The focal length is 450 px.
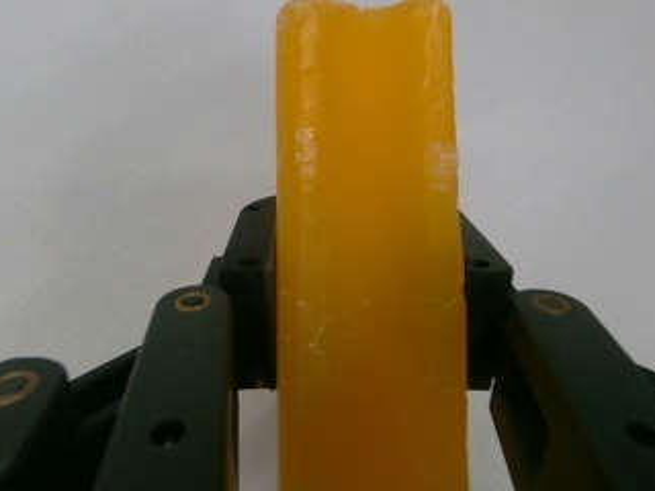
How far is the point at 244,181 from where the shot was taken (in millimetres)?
177

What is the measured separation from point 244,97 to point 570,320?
0.503 ft

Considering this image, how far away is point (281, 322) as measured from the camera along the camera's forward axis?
0.257 ft

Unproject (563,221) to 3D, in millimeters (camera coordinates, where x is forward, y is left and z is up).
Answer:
(186, -98, 10)

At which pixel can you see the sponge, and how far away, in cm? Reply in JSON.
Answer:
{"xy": [371, 266], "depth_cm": 7.7}

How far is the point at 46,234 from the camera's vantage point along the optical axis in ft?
0.55

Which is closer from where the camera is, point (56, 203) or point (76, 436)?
point (76, 436)

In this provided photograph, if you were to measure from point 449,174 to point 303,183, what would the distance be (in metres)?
0.03

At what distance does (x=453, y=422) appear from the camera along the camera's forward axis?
0.250 feet

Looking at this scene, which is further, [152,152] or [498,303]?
[152,152]

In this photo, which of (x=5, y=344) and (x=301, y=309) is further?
(x=5, y=344)

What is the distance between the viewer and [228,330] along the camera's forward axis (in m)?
0.07

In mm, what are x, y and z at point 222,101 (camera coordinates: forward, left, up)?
(183, 44, 60)

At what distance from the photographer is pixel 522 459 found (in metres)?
0.07

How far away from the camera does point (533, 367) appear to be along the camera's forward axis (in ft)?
0.22

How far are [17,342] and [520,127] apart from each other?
0.22 m

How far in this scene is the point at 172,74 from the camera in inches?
7.24

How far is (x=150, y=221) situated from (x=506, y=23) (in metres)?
0.18
